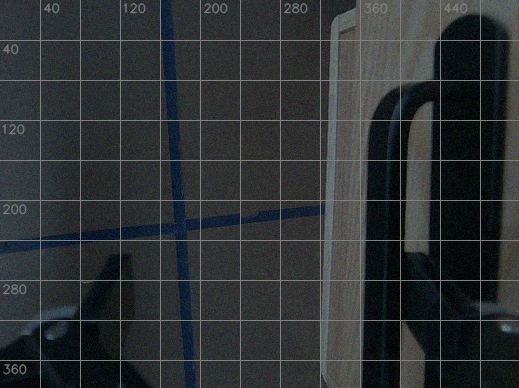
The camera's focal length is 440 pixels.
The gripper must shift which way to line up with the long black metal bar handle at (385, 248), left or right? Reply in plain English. Right, as far as I can tell.
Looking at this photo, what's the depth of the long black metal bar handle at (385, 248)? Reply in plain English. About 13.5 cm.
